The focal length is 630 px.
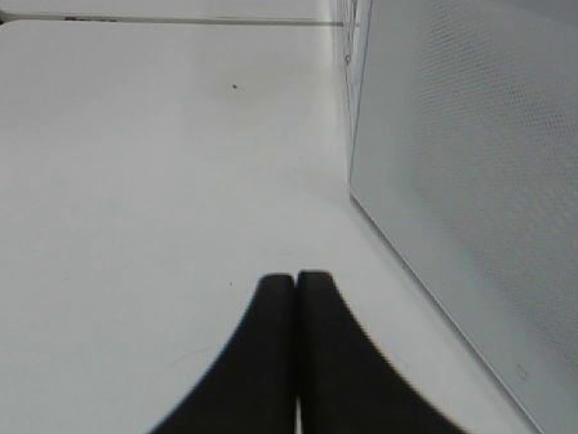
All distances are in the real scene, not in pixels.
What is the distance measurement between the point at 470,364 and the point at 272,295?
1.074ft

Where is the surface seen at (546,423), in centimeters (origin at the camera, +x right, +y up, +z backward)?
(14.5, -11.6, -36.9)

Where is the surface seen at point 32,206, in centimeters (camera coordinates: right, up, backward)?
(-19.9, 0.9, -50.0)

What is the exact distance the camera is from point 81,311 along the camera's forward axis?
1.424ft

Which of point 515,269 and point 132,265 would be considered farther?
point 132,265

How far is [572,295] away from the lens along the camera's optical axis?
0.999 feet

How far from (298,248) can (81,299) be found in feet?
0.50

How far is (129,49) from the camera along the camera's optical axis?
0.64 metres

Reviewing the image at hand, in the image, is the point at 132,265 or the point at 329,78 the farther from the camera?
the point at 329,78

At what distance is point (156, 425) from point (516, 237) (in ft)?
0.75

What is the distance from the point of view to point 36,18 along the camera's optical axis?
0.68 meters

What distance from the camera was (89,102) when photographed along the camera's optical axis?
23.04 inches

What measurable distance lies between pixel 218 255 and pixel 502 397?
0.688ft

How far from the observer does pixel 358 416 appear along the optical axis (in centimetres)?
7.5

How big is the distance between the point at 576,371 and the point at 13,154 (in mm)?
452

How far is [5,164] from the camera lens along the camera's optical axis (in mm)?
531

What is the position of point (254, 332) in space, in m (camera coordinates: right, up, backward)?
(-0.005, -0.017, -0.096)

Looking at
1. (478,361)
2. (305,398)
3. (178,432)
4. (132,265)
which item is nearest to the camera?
(178,432)

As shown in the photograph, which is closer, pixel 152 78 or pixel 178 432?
pixel 178 432

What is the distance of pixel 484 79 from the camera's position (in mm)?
303

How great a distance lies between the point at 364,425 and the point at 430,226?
340 millimetres

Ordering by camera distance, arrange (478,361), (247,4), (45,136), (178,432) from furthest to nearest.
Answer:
(247,4) → (45,136) → (478,361) → (178,432)

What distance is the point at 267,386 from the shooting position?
8.2 centimetres
